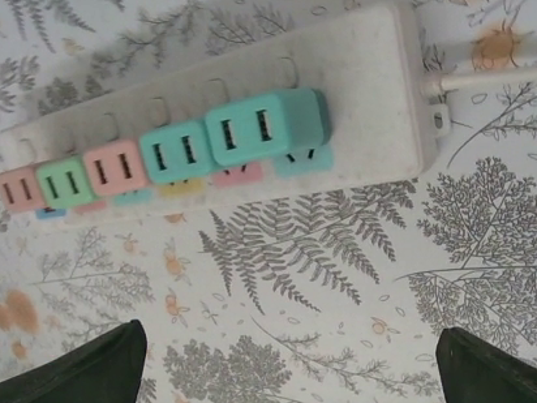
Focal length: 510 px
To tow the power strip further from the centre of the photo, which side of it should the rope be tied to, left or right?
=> right
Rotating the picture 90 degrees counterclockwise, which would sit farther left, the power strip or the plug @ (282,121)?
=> the power strip
